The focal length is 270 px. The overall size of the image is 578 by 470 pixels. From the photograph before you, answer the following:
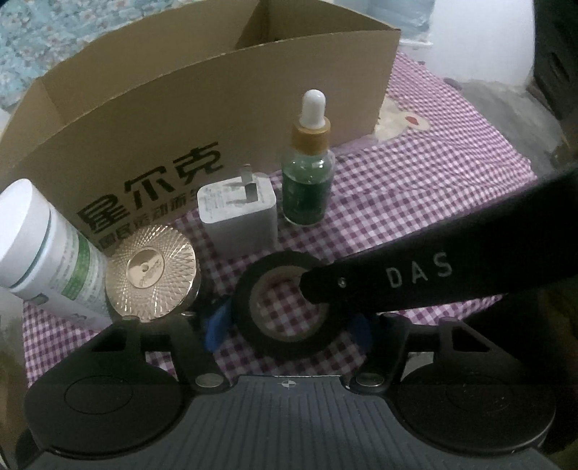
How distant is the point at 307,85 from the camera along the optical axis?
0.480 feet

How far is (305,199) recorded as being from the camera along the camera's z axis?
154 millimetres

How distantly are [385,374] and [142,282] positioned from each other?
0.108m

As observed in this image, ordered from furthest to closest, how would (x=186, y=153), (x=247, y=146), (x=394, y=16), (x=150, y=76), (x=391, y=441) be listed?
1. (x=394, y=16)
2. (x=150, y=76)
3. (x=247, y=146)
4. (x=186, y=153)
5. (x=391, y=441)

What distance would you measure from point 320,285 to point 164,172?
108 mm

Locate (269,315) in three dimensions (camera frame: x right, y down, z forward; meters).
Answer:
(-0.011, 0.045, 0.148)

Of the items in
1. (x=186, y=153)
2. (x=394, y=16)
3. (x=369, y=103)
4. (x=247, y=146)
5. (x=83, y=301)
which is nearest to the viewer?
(x=83, y=301)

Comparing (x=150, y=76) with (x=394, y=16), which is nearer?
(x=150, y=76)

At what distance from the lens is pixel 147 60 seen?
22.3 centimetres

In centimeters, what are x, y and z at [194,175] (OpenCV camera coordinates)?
(-6.0, -3.8, 15.8)

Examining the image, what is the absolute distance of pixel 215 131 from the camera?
0.140m

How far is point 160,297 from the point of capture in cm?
10.9

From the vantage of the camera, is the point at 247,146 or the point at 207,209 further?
the point at 247,146

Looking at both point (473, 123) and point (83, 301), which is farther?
point (473, 123)

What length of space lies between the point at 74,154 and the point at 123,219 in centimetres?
6.1

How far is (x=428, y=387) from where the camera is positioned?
2.02 inches

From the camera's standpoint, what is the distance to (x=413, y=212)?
0.587 ft

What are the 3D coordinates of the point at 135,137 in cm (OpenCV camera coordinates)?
(-7.7, -4.9, 11.1)

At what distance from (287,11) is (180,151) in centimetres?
23.5

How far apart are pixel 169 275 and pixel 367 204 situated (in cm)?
13.8

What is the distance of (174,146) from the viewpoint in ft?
0.430

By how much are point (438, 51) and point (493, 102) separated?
0.590m

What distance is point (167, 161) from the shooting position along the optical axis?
0.136 m
